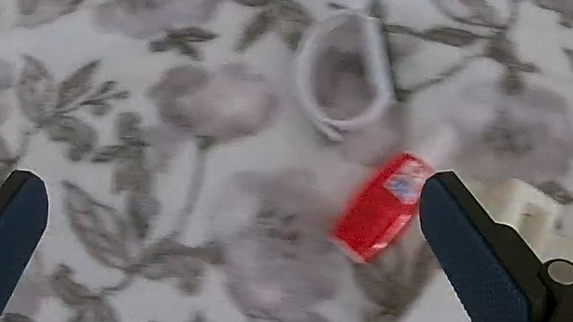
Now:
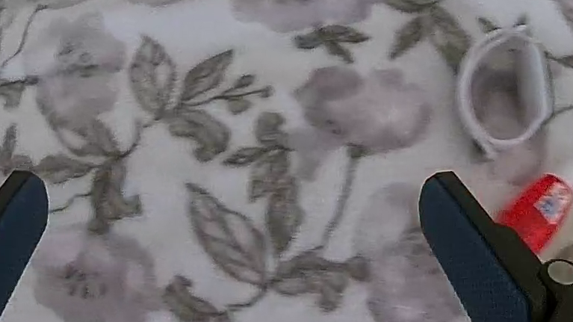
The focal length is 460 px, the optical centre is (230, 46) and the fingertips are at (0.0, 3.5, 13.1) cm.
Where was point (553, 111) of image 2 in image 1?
[401, 88]
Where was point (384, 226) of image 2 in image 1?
[235, 212]
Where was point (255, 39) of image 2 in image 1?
[115, 48]
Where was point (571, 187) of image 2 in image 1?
[429, 164]
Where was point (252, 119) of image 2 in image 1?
[112, 120]
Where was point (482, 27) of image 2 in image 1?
[332, 11]
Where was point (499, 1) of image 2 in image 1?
out of view
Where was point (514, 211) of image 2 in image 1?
[366, 193]
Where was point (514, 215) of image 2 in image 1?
[366, 198]
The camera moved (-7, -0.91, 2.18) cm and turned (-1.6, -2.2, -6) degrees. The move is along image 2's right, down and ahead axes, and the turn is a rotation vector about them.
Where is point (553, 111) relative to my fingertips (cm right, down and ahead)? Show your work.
In image 1: (401, 88)
Lens distortion: too large to triangulate
Estimated depth: about 19.6 cm
Right of the camera: about 17.0 cm
Down from the camera: about 3.4 cm
Offset = (right, down, depth) - fingertips = (17.0, 3.4, 19.6) - (0.0, 3.5, 13.1) = (17.0, -0.1, 6.5) cm
Between the fingers? no
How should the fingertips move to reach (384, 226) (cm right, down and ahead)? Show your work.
In image 1: (235, 212)
Lens distortion: too large to triangulate
Estimated depth: about 19.6 cm
Right of the camera: about 7.2 cm
Down from the camera: about 8.5 cm
Offset = (right, down, depth) - fingertips = (7.2, 8.5, 19.6) - (0.0, 3.5, 13.1) = (7.2, 5.0, 6.5) cm
Between the fingers? no
